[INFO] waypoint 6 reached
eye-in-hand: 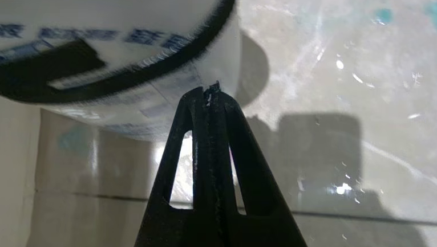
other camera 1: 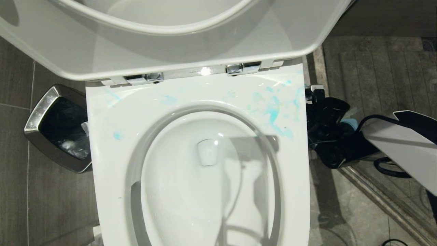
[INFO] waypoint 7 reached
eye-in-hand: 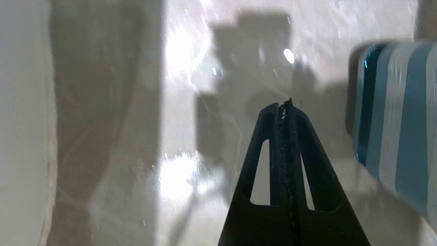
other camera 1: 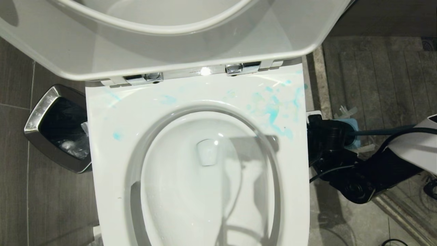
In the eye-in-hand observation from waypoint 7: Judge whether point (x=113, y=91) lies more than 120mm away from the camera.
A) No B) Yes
B

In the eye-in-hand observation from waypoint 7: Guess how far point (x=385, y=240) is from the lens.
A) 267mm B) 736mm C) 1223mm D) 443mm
A

